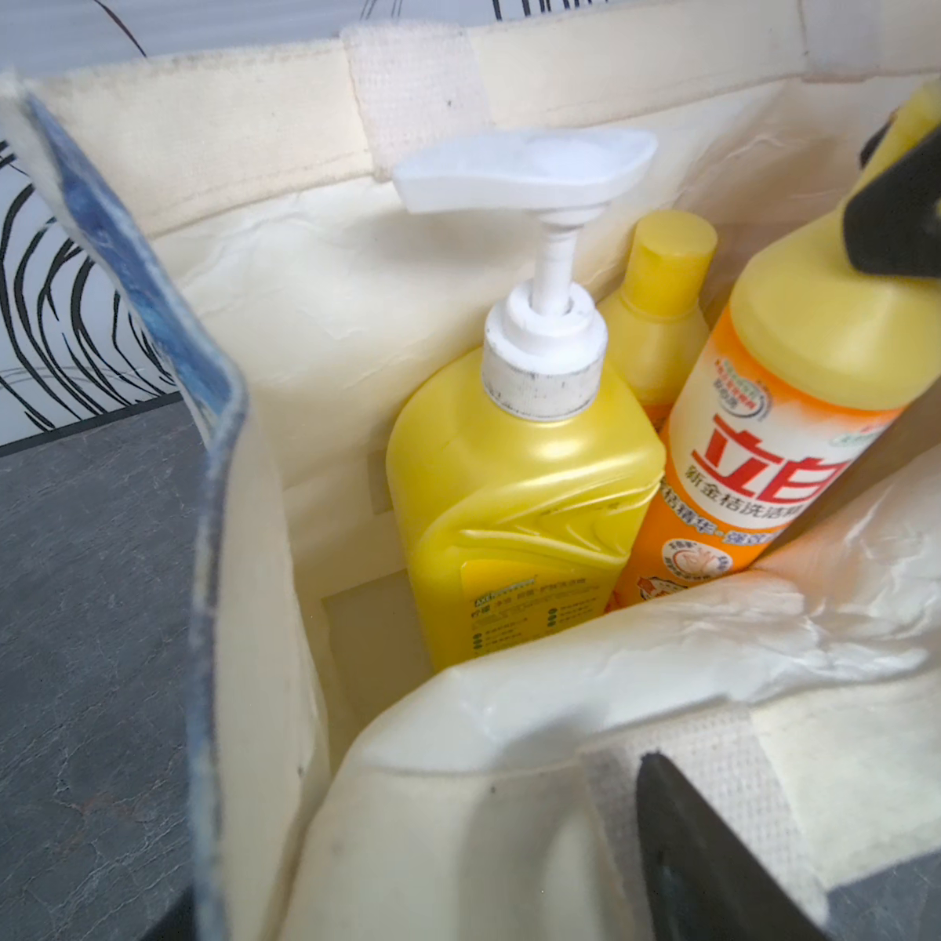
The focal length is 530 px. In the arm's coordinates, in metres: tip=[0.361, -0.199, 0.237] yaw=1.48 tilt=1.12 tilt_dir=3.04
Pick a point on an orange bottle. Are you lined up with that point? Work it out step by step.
Orange bottle: at (782, 455)
Where the gripper would land, going straight down: (471, 861)
Offset right in the image ≈ 0.085 m
Offset up in the image ≈ 0.075 m
Image right, in the arm's axes = (cos(yaw), sin(yaw)) = (cos(1.48), sin(1.48)) = (0.091, 0.996)
Image up, in the arm's axes = (-sin(yaw), cos(yaw)) = (-0.996, 0.091)
Move = offset right · image right + offset up · image up = 0.085 · (0.091, 0.996) + 0.075 · (-0.996, 0.091) = (-0.067, 0.091) m
Target = tip + move = (0.361, -0.199) + (-0.067, 0.091) = (0.294, -0.108) m
Length of the move = √((-0.067)² + 0.091²) = 0.113 m
Lined up (within 0.02 m)? 0.113 ≥ 0.02, so no
